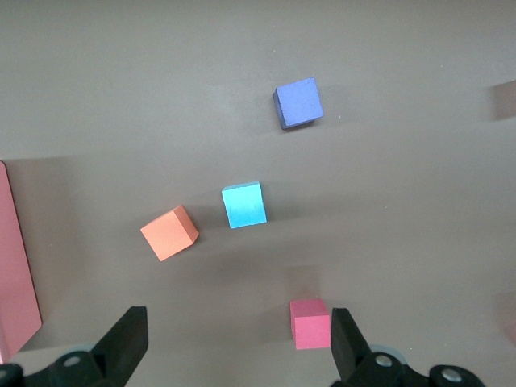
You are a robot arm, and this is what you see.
How far ahead of your fingertips is the blue block located at x=296, y=100, counting only the way the gripper faces?

316 mm

Please say if the blue block located at x=296, y=100 is on the left or right of the tool.

Right

Report the distance the resting block located at x=171, y=233 lies ahead of the fingertips along the gripper's heading.

316 mm

vertical distance from gripper axis to the blue block located at x=296, y=100 (tool frame)?

179 mm up

Do I correct left or right to get aligned with the resting block located at x=171, y=233?

Left

